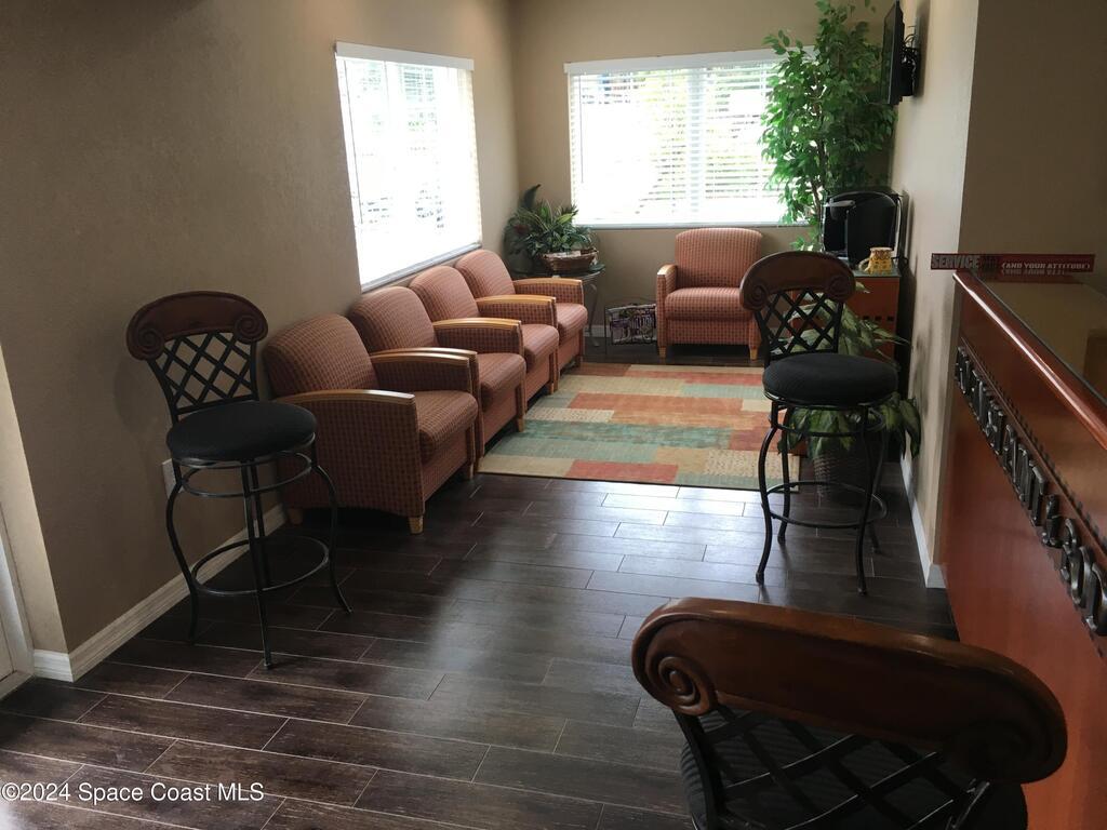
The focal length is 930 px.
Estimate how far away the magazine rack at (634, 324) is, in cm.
674.6
